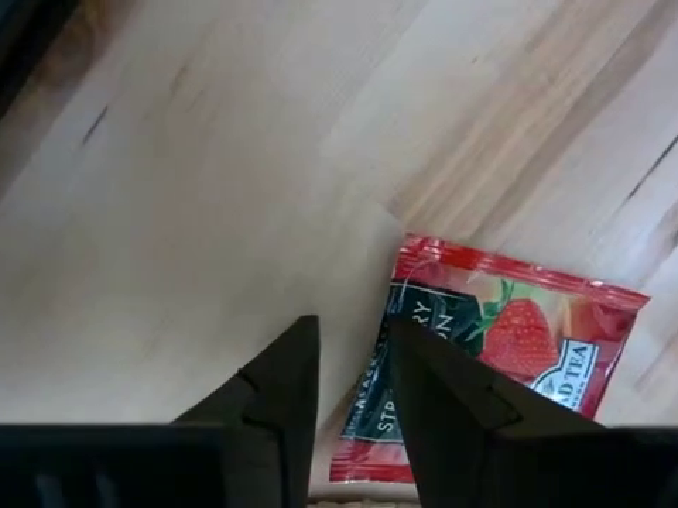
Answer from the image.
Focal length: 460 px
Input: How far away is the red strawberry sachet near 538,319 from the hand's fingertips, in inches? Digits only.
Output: 1.8
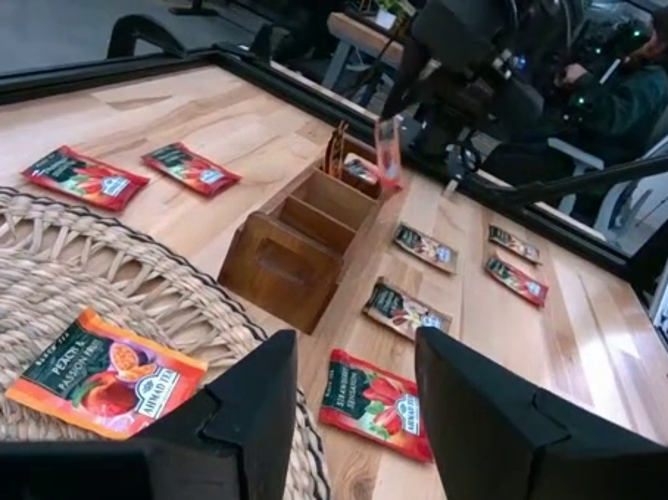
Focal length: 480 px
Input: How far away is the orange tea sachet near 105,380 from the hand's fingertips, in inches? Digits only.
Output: 6.8
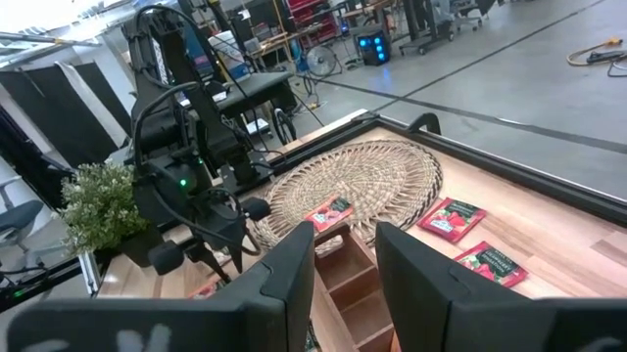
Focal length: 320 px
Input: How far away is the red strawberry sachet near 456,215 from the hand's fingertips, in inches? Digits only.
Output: 15.6
